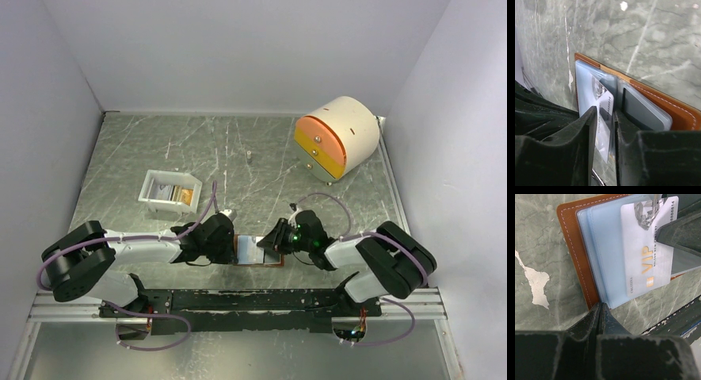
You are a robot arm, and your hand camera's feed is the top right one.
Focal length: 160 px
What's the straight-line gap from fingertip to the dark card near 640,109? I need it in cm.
4.1 centimeters
